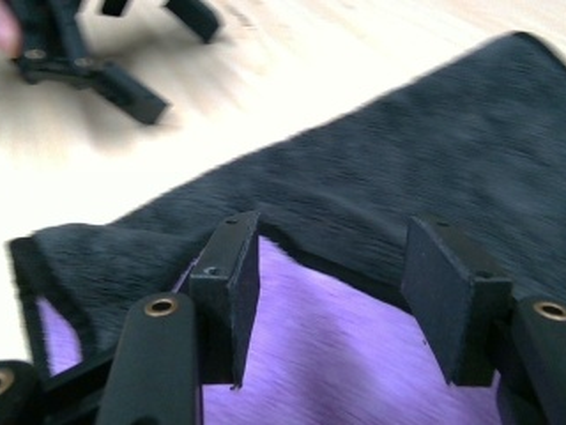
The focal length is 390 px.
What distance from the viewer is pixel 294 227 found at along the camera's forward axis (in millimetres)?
163

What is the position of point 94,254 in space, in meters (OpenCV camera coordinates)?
(-0.078, 0.017, 0.162)

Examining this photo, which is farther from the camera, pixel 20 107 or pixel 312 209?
pixel 20 107

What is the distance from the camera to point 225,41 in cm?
29.7

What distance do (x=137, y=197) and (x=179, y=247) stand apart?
60 mm

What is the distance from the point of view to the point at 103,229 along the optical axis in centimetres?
17.2

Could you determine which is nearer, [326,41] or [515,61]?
[515,61]

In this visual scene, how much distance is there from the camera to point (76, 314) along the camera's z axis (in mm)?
154

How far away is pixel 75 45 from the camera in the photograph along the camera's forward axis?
0.661 ft

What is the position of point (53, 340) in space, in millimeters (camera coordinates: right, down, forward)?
(-90, 50, 153)

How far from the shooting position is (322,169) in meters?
0.183

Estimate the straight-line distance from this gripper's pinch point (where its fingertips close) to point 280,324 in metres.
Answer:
0.044

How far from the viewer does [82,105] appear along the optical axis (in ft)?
0.863

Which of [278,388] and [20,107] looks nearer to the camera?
[278,388]

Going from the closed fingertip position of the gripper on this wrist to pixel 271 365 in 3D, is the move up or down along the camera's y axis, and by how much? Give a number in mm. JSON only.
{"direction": "down", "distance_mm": 46}

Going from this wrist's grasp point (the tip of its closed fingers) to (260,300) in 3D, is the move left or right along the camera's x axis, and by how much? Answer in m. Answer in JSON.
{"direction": "left", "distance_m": 0.020}

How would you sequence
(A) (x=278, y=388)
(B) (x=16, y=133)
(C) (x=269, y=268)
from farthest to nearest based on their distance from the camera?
1. (B) (x=16, y=133)
2. (C) (x=269, y=268)
3. (A) (x=278, y=388)

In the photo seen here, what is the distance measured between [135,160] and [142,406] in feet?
0.648

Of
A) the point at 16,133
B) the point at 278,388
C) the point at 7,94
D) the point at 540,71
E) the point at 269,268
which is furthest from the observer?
the point at 7,94

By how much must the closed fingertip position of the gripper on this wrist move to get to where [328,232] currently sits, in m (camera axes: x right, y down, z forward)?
(0.007, 0.002, 0.050)

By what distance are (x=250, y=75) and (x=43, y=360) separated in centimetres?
20.4

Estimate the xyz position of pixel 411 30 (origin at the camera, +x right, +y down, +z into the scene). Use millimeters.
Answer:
(96, -136, 283)

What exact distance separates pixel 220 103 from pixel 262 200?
0.353 feet

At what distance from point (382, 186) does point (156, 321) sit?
0.137 metres

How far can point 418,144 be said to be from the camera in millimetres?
193

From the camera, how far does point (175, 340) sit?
6.1 centimetres

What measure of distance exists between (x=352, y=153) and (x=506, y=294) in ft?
0.421
